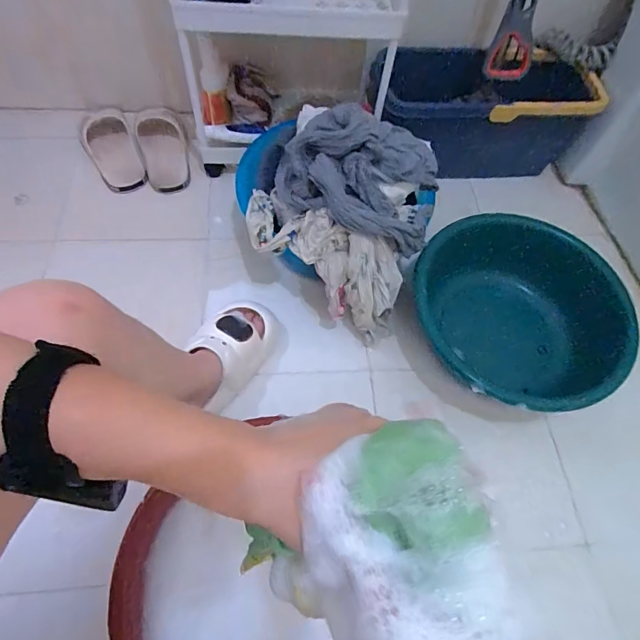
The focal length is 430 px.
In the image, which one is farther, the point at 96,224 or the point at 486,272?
the point at 96,224

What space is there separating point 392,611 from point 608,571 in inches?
27.64

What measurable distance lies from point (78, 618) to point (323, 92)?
102.3 centimetres

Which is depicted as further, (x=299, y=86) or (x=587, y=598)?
(x=299, y=86)

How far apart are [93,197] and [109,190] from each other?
37 millimetres

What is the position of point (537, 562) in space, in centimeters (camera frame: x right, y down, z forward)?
(35.3, 39.4, 68.9)

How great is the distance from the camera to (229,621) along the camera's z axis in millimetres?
543

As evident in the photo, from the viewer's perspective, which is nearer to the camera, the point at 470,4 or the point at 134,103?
the point at 470,4

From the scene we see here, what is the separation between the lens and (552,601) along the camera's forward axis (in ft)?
2.160

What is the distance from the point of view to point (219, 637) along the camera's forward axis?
1.745 ft

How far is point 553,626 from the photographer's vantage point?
0.641 metres

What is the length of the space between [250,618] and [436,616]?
0.482m

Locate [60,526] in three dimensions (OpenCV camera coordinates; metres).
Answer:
(-0.373, 0.296, 0.611)

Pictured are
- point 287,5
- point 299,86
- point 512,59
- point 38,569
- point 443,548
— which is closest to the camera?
point 443,548

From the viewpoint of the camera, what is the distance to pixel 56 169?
93.4cm

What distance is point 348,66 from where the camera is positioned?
0.874 m

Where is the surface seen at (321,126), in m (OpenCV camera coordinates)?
(0.003, -0.294, 0.644)

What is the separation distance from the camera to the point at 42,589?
58.7 cm

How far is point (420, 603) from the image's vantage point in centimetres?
16.7

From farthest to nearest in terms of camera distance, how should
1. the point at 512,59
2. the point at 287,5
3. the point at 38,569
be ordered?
the point at 512,59 → the point at 287,5 → the point at 38,569

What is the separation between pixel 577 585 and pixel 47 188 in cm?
123.0

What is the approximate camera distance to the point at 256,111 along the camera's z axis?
93.7 cm

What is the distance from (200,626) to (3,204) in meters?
0.882
